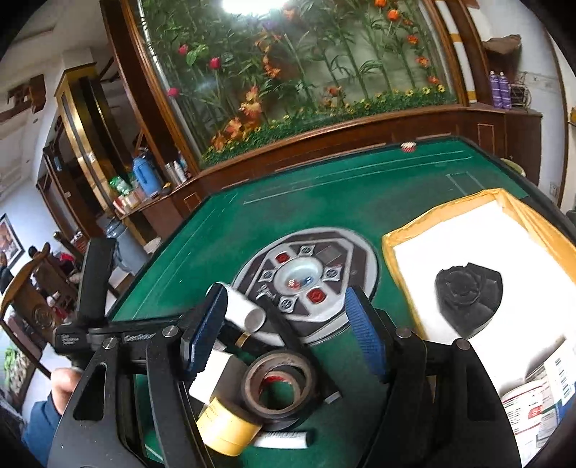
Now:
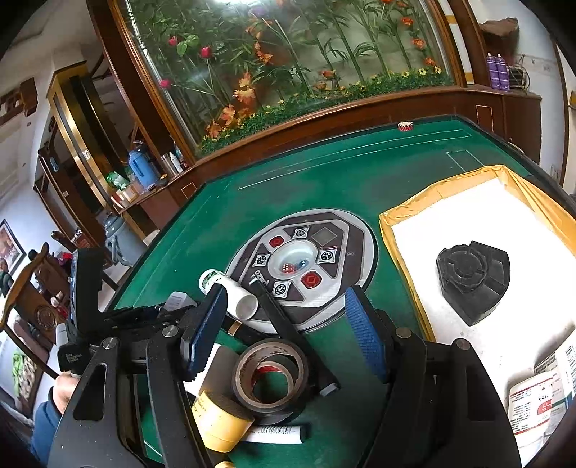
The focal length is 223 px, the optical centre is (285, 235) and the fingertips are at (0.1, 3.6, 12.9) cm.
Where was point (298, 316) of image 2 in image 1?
[303, 329]
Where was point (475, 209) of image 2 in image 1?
[473, 231]
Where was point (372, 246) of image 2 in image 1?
[375, 265]
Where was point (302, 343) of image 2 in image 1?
[308, 355]
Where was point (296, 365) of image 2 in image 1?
[303, 375]
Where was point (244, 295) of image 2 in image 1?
[252, 308]
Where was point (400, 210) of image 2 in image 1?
[401, 232]
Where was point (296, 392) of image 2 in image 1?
[303, 400]
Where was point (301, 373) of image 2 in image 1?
[308, 381]
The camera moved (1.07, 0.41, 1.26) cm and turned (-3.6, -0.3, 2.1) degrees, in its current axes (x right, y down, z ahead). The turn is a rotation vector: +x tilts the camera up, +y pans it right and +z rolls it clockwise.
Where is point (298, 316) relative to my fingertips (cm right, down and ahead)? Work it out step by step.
Same point in image 1: (303, 329)
Lens distortion: small
Corrected for the turn = (303, 329) rotated by (3.6, 0.3, -2.1) degrees = (307, 312)
Disparity in x = 307 − 298 = 9 px, too small to triangulate
Depth by eye ≈ 20.5 cm
Right of the camera ≈ 1.2 cm
Down from the camera ≈ 7.8 cm
Offset = (right, down, depth) − fingertips = (1.2, 7.8, 20.5) − (0.1, 3.6, 12.9) = (1.1, 4.2, 7.6) cm
Between the fingers? no
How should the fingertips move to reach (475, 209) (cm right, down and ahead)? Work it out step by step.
Same point in image 1: (473, 231)
Lens distortion: too large to triangulate
Depth by eye ≈ 17.3 cm
Right of the camera ≈ 20.5 cm
Down from the camera ≈ -2.8 cm
Offset = (right, down, depth) − fingertips = (20.5, -2.8, 17.3) − (0.1, 3.6, 12.9) = (20.4, -6.4, 4.4) cm
Between the fingers? no
